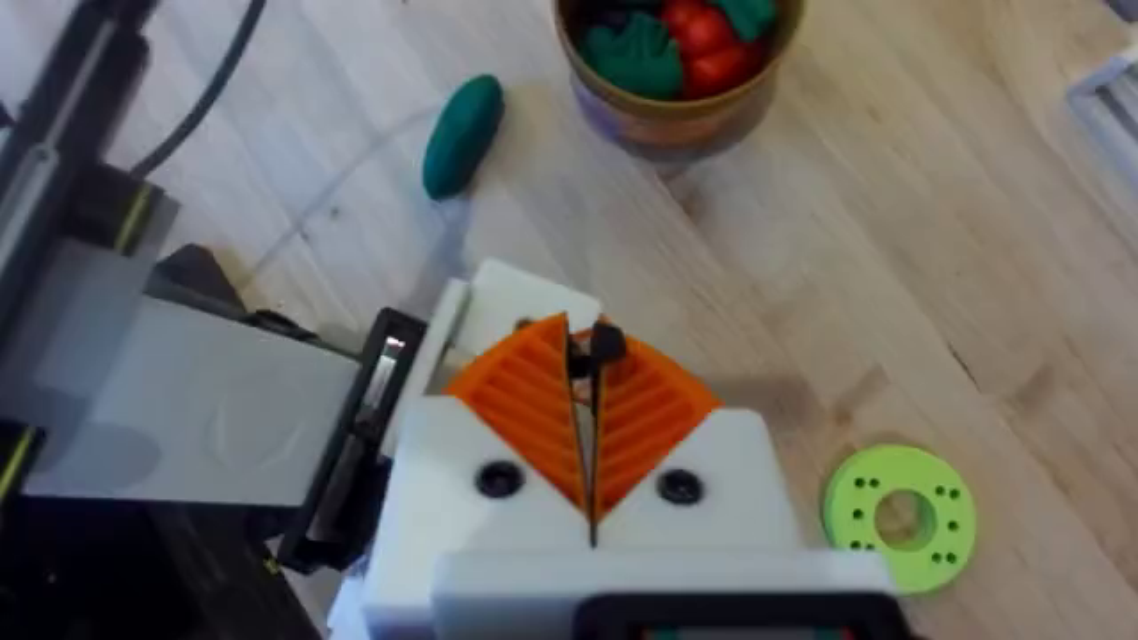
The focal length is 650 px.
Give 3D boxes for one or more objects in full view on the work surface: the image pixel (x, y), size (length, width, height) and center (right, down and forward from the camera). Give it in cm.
- lime green plastic ring: [945, 541]; [9.2, 7.9, 2.0]; [20.6, 12.0, 40.6] cm
- dark green oval object: [464, 130]; [8.7, 3.4, 3.1]; [-6.9, -12.0, 43.7] cm

